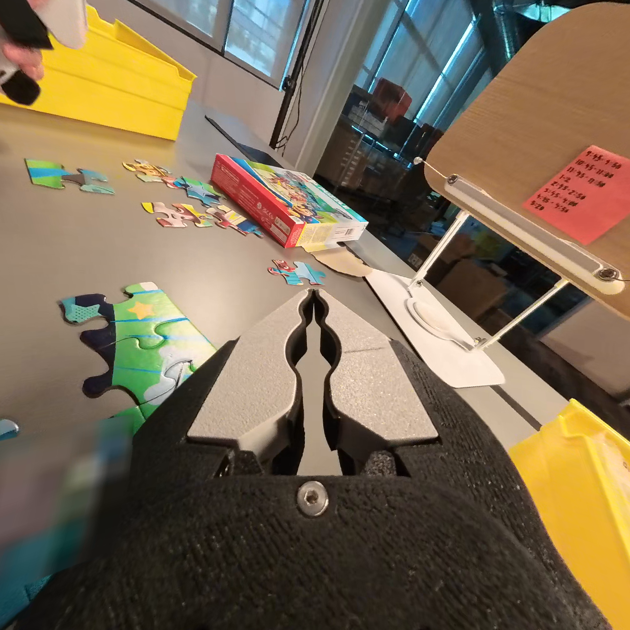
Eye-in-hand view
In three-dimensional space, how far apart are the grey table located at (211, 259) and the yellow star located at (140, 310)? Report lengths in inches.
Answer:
3.9 inches.
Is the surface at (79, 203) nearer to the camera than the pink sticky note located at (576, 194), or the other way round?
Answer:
The surface at (79, 203).
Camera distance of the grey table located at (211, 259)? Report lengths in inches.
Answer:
10.6 inches.
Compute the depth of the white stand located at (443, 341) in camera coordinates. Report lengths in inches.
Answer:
14.6 inches.
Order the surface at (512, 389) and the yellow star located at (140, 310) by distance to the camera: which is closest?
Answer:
The yellow star located at (140, 310).
